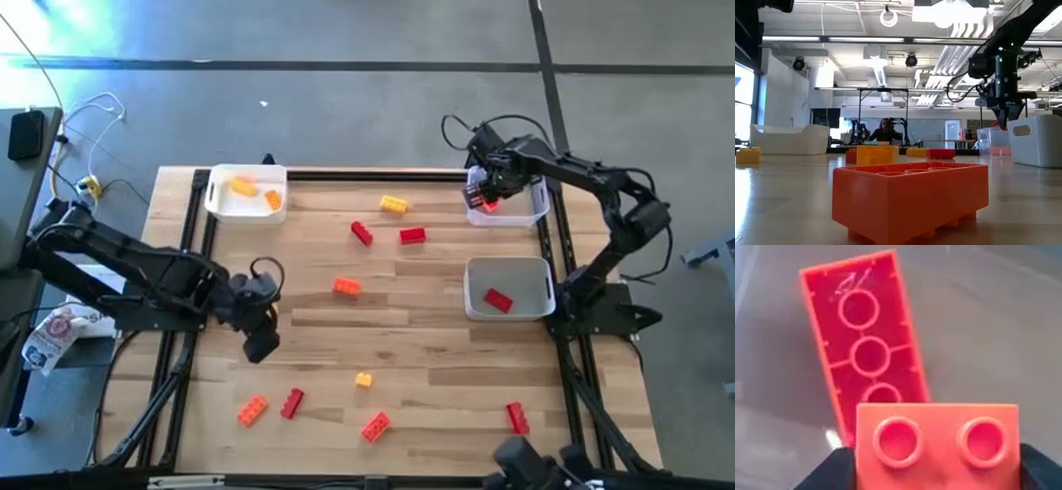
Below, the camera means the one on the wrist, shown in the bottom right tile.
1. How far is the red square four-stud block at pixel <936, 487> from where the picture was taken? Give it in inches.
3.6 inches
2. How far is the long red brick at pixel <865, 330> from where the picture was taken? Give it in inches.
6.3 inches
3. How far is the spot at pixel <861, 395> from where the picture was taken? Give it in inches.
6.2 inches
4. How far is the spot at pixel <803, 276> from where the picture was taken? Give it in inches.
6.2 inches
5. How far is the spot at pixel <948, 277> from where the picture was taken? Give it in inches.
7.7 inches
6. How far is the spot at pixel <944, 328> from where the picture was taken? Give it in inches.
7.8 inches
